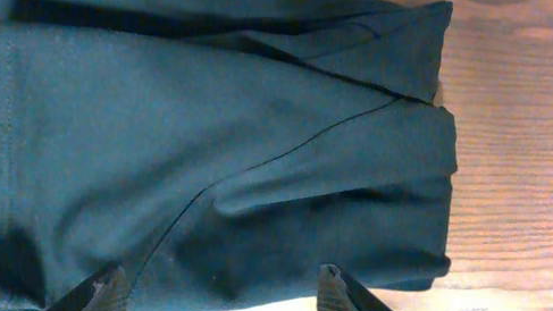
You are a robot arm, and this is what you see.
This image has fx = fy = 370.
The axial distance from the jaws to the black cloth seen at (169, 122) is 9 cm.
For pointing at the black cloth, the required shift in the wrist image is up.
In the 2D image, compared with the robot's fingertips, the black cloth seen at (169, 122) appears higher.
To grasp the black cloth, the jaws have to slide left.
